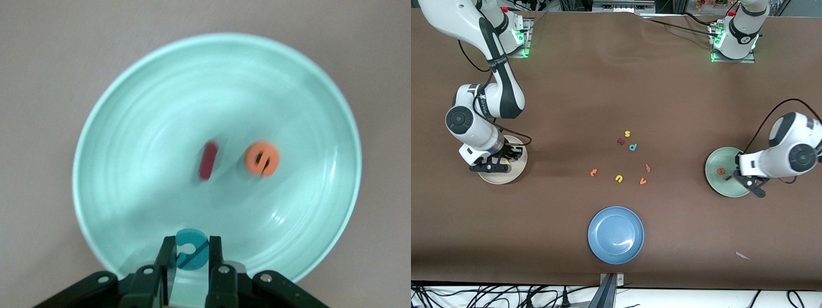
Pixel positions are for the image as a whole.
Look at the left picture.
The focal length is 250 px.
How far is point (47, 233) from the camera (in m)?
0.186
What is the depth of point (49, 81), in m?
0.162
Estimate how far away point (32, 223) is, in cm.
18.3
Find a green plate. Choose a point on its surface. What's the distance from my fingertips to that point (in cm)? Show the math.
Where the fingertips would meet: pixel (191, 250), depth ≈ 16.4 cm
Green plate: pixel (128, 128), depth ≈ 16.6 cm
Forward = object depth − fingertip depth = 16.6 − 16.4 = 0.2 cm
Right of the fingertips ≈ -4.2 cm
Down from the fingertips ≈ -8.1 cm
Distance = √(forward² + right² + down²) = √(0.2² + (-4.2)² + (-8.1)²) = 9.1 cm
